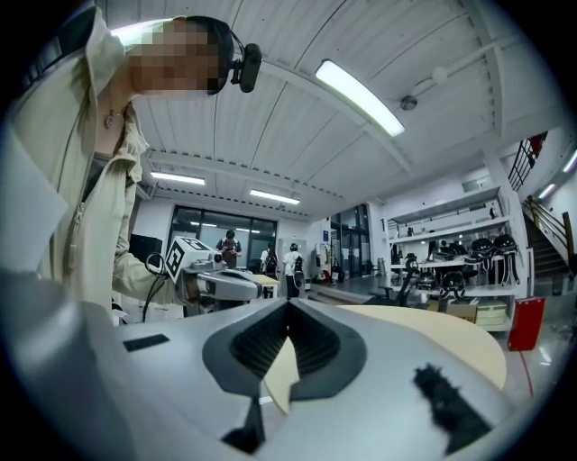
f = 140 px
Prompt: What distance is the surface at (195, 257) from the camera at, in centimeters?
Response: It's 22.4 cm away.

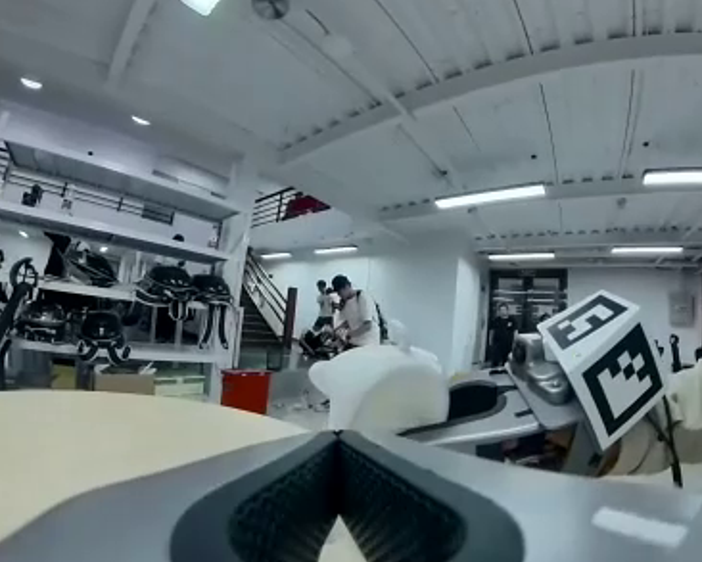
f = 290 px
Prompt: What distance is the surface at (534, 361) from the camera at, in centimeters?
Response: It's 17.8 cm away.

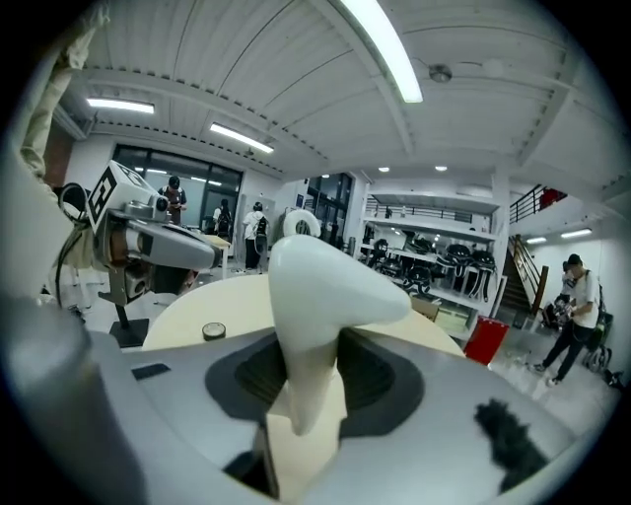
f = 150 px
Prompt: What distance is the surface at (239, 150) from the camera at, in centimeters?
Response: It's 305.0 cm away.

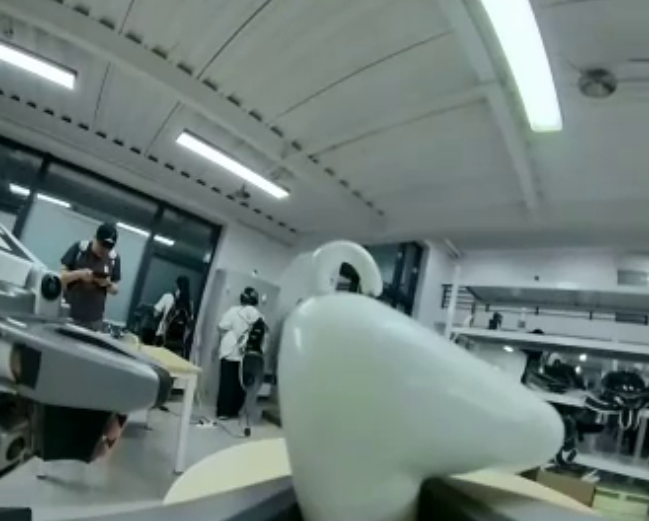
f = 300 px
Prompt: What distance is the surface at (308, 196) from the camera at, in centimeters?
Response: It's 391.8 cm away.

